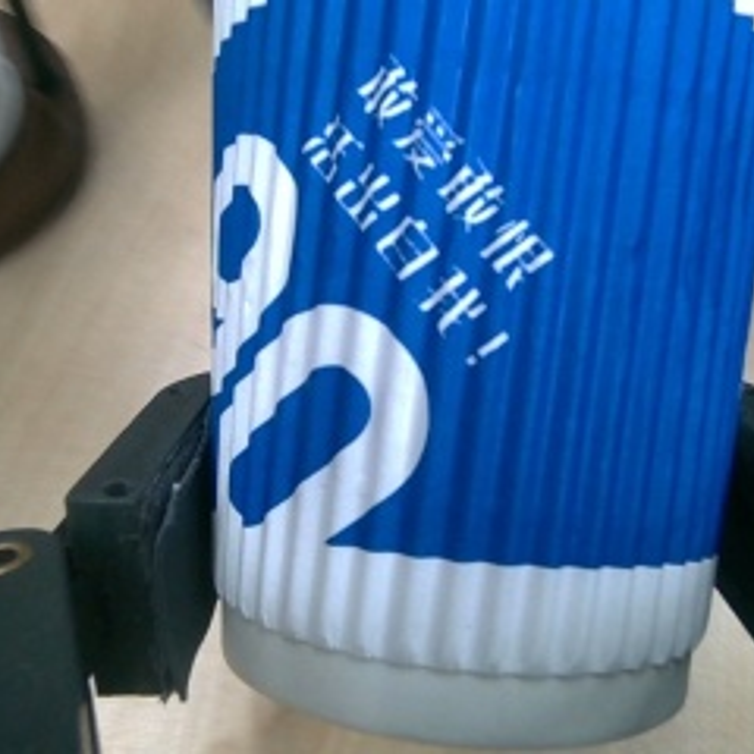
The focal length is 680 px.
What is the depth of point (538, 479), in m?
0.057
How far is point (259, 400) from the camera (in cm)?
6.4
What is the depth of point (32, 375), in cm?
17.6
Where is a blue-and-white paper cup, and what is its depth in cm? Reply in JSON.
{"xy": [491, 168], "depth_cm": 5.3}
